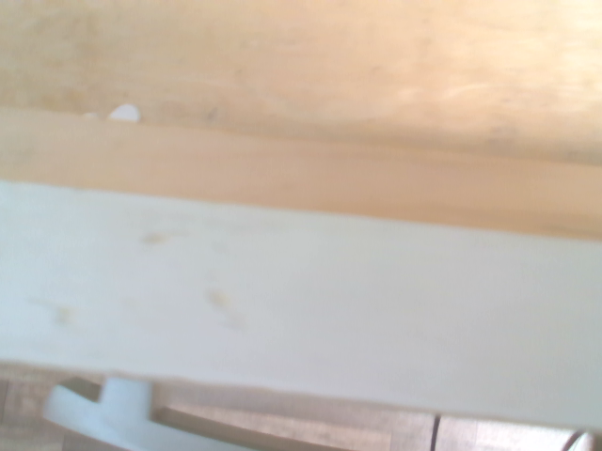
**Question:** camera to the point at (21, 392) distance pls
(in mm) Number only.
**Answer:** 894

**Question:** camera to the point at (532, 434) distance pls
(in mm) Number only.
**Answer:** 848

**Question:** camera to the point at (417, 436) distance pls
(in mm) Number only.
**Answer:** 856

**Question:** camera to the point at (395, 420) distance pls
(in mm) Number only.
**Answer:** 860

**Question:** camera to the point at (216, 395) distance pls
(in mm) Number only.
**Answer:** 876

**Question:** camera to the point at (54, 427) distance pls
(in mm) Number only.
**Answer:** 883

